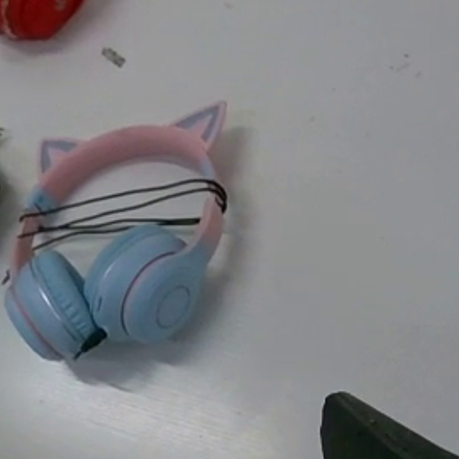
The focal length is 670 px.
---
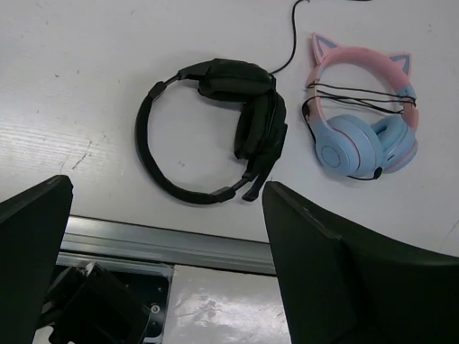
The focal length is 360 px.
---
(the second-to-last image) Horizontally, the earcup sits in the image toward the left.
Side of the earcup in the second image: right.
